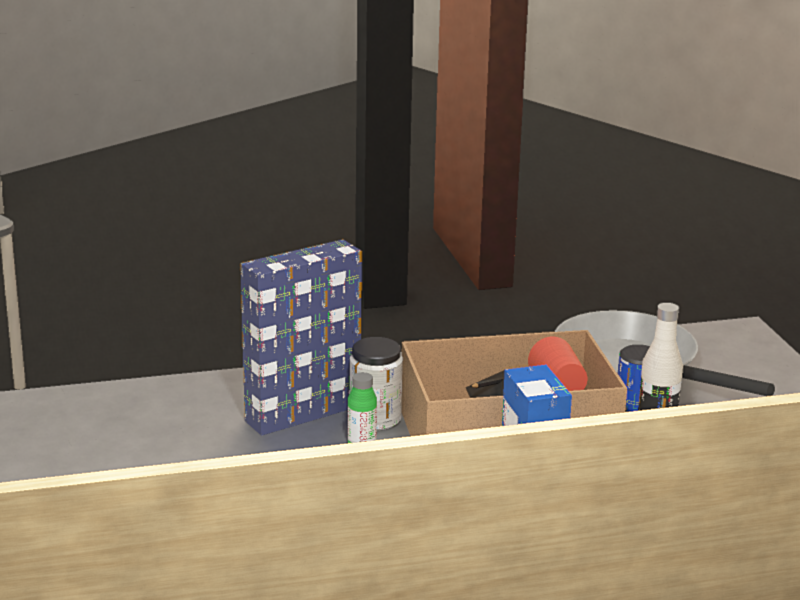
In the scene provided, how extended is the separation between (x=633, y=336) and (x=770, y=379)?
0.250 metres

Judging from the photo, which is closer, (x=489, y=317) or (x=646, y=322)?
(x=646, y=322)

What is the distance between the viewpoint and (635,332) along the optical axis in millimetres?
2700

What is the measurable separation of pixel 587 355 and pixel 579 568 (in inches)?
26.89

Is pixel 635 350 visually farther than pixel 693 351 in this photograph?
No

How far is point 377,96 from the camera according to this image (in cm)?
427.1

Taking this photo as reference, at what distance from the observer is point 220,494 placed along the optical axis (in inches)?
65.22

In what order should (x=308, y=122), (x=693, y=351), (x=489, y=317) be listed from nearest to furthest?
1. (x=693, y=351)
2. (x=489, y=317)
3. (x=308, y=122)

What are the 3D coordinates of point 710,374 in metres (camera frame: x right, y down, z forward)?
(0.495, 0.119, 2.478)

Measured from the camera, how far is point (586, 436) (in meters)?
1.746

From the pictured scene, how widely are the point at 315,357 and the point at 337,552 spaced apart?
68.7cm

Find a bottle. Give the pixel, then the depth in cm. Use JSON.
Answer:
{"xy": [362, 410], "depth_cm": 230.6}

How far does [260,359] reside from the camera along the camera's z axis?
232.5 centimetres

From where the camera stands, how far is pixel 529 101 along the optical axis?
6401 millimetres

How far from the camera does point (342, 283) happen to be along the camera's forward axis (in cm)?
236.0

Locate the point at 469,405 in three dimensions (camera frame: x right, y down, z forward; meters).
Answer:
(0.101, 0.153, 2.249)

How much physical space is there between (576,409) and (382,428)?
309mm

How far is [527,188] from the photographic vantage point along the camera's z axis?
5.472m
